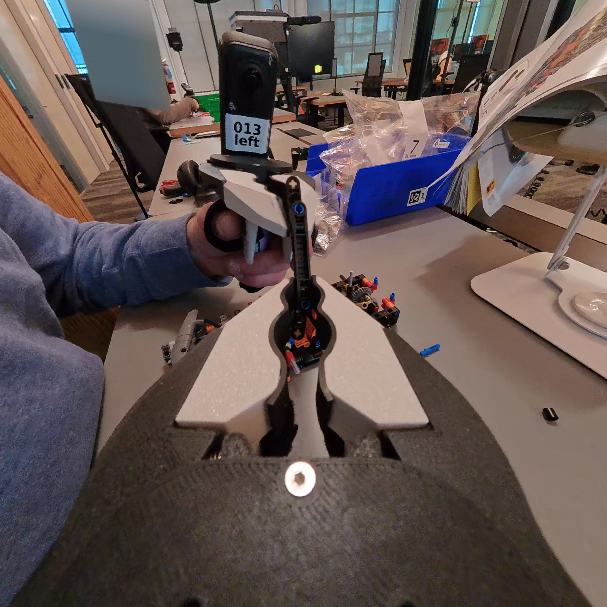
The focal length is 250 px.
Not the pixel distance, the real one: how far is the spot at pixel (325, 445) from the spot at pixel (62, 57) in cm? 627.3 centimeters
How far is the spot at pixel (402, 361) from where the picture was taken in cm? 8.0 centimeters
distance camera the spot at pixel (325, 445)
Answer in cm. 20.5 centimeters
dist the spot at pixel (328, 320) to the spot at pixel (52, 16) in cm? 683.7 centimeters
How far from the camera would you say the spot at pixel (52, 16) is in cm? 382.2 centimeters
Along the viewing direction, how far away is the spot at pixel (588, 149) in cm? 21.0 centimeters
